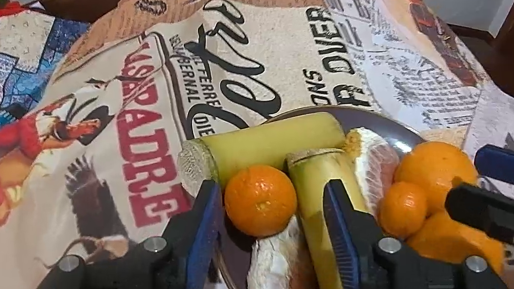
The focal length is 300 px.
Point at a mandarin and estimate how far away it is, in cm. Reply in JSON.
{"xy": [260, 200], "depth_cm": 14.0}
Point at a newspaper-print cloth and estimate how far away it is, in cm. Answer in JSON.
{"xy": [298, 32], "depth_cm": 36.0}
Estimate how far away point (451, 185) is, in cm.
16.7
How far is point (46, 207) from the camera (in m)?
0.15
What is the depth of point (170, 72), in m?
0.25
